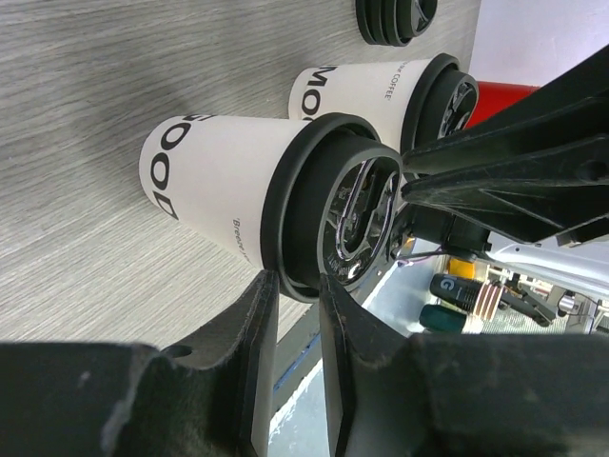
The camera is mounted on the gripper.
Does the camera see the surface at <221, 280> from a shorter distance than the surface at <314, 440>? yes
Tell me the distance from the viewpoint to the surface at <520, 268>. 0.538 meters
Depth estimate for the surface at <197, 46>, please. 0.218 meters
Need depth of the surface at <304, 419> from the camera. 0.532 meters
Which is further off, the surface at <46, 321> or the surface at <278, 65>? the surface at <278, 65>
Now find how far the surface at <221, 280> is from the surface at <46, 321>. 0.126 meters
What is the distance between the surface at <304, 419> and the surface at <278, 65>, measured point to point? 0.468 meters
